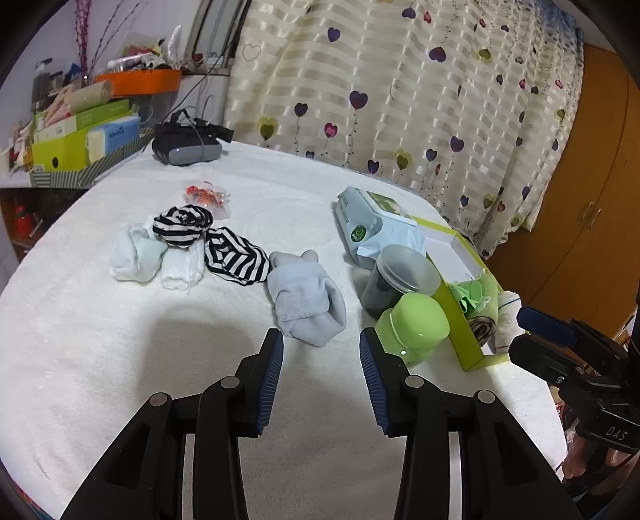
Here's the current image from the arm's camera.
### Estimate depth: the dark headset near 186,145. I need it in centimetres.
Around 36cm.

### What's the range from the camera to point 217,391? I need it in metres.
Around 0.07m.

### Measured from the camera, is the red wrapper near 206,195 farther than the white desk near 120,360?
Yes.

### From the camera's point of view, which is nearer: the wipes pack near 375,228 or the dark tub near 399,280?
The dark tub.

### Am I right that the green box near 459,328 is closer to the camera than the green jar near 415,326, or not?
No.

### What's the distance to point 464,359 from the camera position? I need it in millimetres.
Around 229mm.

